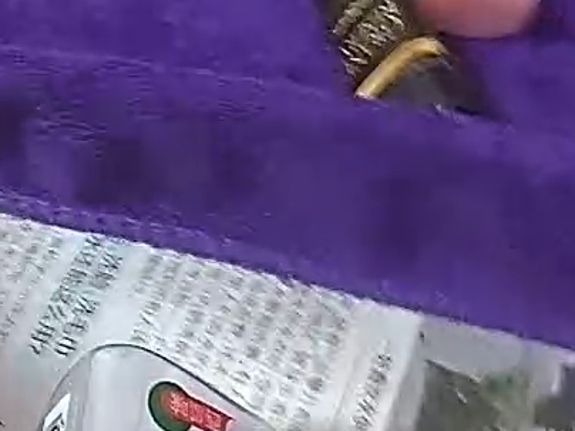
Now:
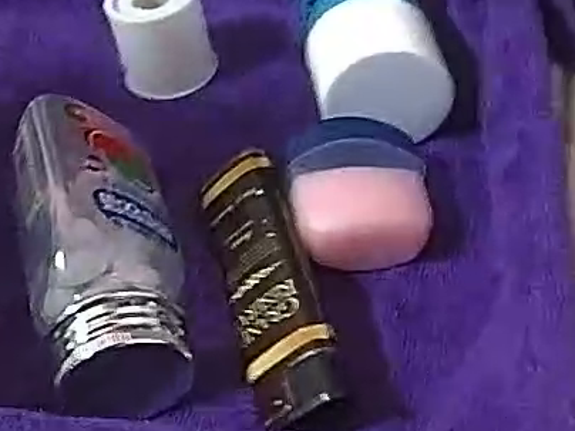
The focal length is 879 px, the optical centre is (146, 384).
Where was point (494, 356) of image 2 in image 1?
out of view
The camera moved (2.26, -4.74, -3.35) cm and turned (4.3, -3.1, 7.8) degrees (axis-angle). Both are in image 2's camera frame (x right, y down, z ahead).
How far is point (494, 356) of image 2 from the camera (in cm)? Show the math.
Same point in image 1: out of view, so can't triangulate
Estimated depth ≈ 16.8 cm
